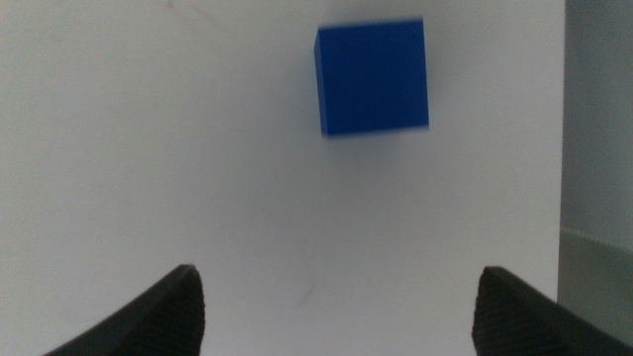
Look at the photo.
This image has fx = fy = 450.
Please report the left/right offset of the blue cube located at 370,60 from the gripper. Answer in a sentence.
That's 18mm right.

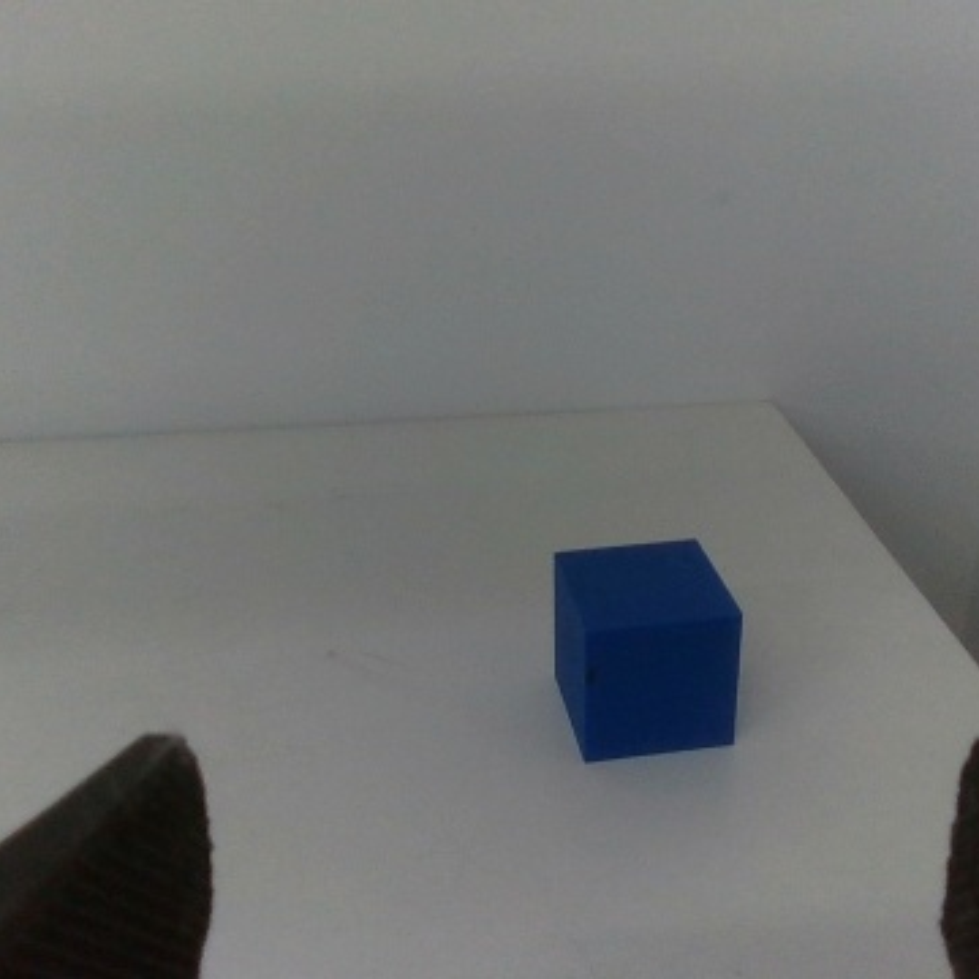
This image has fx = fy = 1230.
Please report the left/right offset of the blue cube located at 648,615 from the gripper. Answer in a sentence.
That's 32mm right.

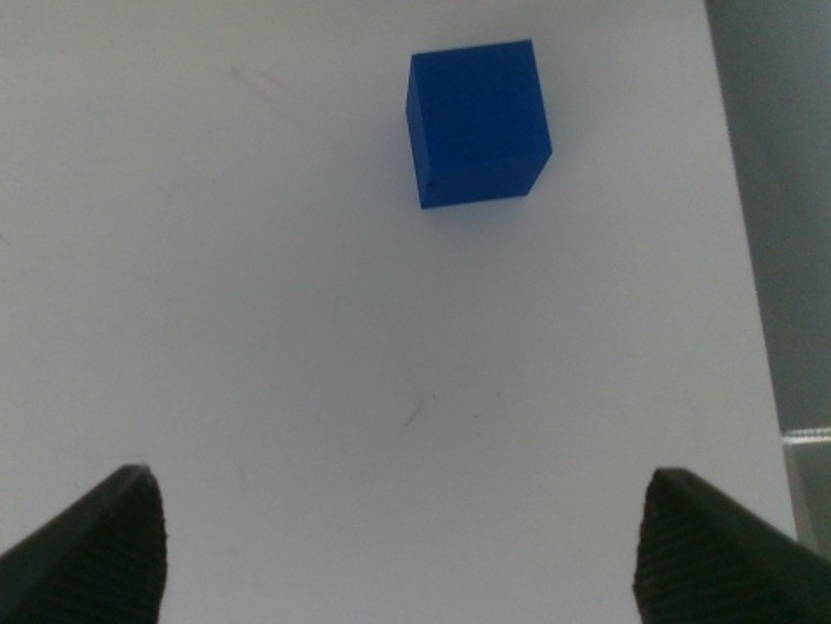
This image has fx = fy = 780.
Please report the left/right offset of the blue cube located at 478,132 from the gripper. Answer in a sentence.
That's 39mm right.

